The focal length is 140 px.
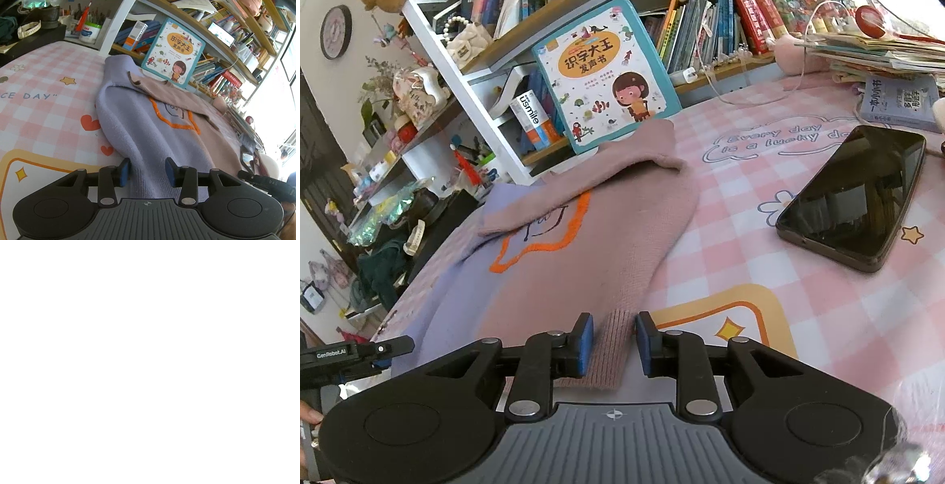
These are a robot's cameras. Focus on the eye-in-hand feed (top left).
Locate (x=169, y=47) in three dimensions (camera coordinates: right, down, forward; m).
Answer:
(0.095, -0.358, 0.539)

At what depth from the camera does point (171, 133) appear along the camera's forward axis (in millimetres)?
255

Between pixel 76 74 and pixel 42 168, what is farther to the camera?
pixel 76 74

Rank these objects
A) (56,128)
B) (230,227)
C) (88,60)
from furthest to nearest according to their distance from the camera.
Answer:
(88,60) > (56,128) > (230,227)

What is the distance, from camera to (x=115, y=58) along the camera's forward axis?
347 mm

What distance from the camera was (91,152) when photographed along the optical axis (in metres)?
0.15

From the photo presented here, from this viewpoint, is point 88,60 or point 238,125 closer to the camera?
point 88,60

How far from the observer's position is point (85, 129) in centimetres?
17.4

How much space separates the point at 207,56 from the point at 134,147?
74.9 centimetres

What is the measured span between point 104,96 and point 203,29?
1.897 ft

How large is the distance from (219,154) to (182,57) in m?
0.48

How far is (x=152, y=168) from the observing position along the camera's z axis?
15.3 cm

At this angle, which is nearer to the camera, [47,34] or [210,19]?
[47,34]

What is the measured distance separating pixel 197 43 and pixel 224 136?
0.46 m

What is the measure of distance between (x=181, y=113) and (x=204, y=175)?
267mm

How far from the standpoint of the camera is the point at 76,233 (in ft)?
0.12

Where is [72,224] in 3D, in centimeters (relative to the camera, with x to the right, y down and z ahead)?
(-3.1, 4.0, 4.0)

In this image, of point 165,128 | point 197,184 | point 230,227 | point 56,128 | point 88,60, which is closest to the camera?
point 230,227

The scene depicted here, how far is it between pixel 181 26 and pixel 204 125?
479 millimetres

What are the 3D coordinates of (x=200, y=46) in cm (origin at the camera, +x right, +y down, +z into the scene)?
(25.9, -40.0, 56.8)

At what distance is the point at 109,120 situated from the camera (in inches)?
7.15

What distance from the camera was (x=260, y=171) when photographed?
378 millimetres

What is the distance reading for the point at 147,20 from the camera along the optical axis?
0.48 m
